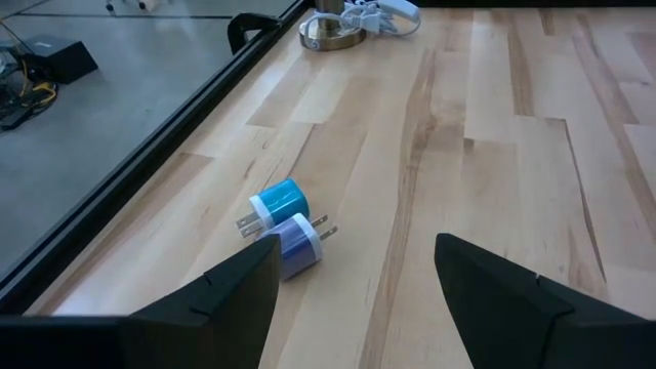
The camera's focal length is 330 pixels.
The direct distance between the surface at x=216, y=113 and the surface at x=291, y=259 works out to 23.6 centimetres.
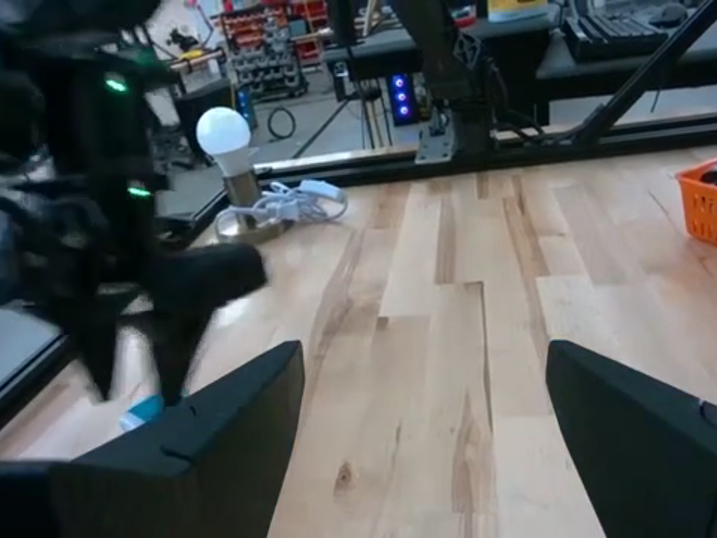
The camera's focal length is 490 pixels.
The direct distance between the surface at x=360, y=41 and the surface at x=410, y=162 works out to 48.0 centimetres.
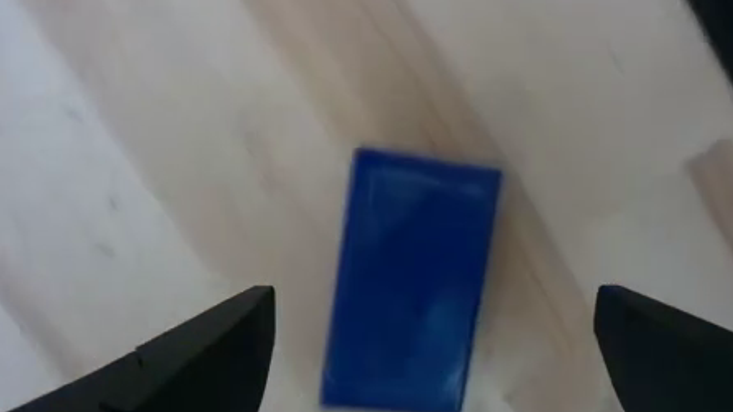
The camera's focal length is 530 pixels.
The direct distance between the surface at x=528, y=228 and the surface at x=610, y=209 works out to 2.3 centimetres.
